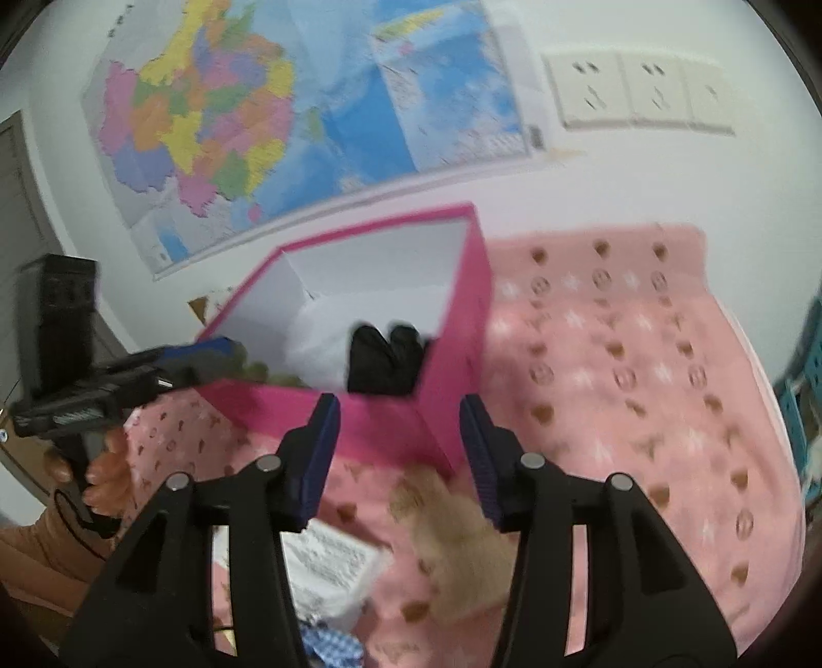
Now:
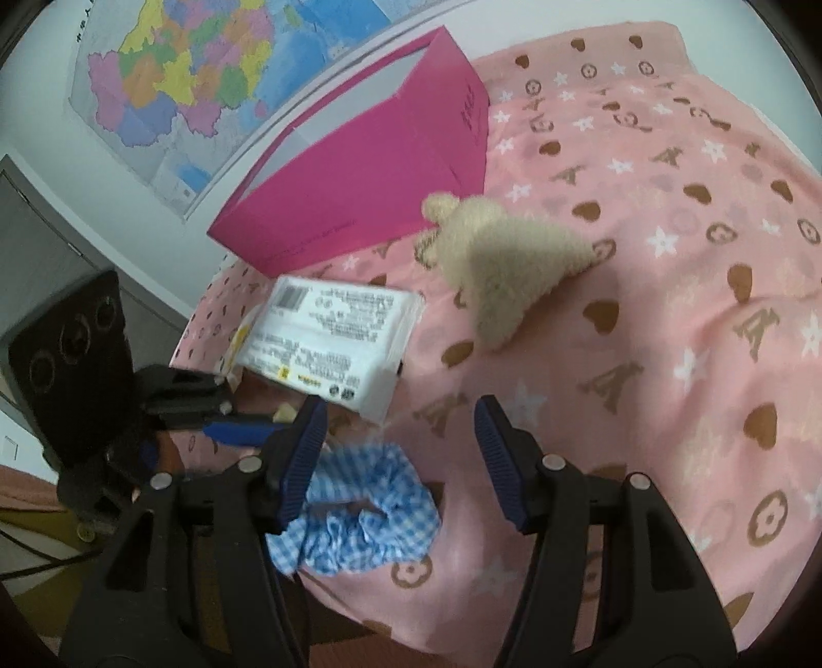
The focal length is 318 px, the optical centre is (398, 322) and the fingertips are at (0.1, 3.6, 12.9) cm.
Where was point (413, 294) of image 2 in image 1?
[383, 550]
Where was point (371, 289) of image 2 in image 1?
[345, 536]
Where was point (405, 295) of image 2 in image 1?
[375, 551]
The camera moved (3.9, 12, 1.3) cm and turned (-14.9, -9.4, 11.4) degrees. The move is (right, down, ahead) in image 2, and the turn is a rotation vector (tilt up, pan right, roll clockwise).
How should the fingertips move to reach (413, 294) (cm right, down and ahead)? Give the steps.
In image 1: (383, 550)
Lens distortion: too large to triangulate
Depth ~ 19.5 cm
Right of the camera = (x - centre x) * depth / focal length = (413 - 398) * 19.5 / 318 = 0.9 cm
Down from the camera = (y - centre y) * depth / focal length = (294 - 322) * 19.5 / 318 = -1.7 cm
Offset = (right, down, depth) - fingertips = (0.9, -1.7, 19.5) - (0.1, 3.6, 12.9) = (0.8, -5.3, 6.6) cm
Would the fingertips close on that exact spot? no
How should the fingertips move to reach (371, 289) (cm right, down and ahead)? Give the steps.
In image 1: (345, 536)
Lens distortion: too large to triangulate
Depth ~ 20.1 cm
Right of the camera = (x - centre x) * depth / focal length = (371 - 398) * 20.1 / 318 = -1.7 cm
Down from the camera = (y - centre y) * depth / focal length = (289 - 322) * 20.1 / 318 = -2.1 cm
Offset = (right, down, depth) - fingertips = (-1.7, -2.1, 20.1) - (0.1, 3.6, 12.9) = (-1.8, -5.7, 7.2) cm
Would the fingertips close on that exact spot? no
